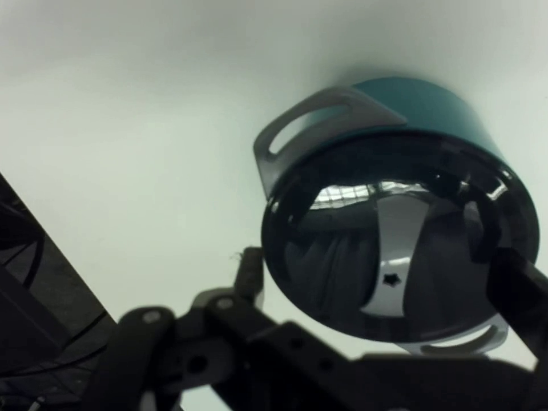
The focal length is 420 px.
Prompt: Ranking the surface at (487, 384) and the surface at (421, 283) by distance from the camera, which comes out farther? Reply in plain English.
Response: I'd go with the surface at (421, 283).

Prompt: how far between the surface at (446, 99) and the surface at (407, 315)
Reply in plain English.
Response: Best guess: 4.1 inches.

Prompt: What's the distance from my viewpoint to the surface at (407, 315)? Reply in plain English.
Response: Approximately 7.3 inches.

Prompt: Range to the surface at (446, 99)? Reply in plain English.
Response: Looks like 7.7 inches.

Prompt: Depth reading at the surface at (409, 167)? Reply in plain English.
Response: Estimated at 5.9 inches.

